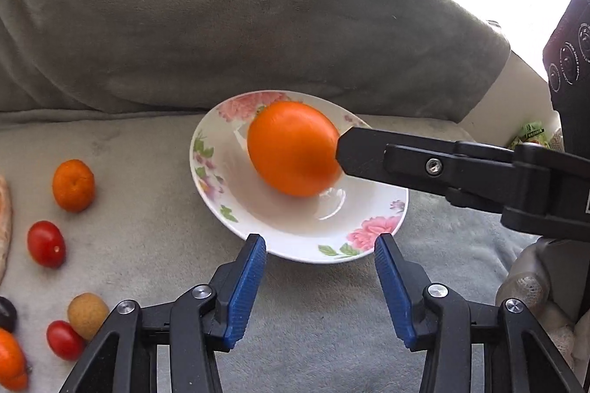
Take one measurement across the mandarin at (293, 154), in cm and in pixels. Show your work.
Physical size ~ 5.7 cm
Endpoints: (291, 101), (295, 196)
Size in pixels = sqrt((295 - 291)**2 + (196 - 101)**2) = 95 px
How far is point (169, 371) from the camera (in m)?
0.098
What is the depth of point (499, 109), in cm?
50.1
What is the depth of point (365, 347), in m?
0.145
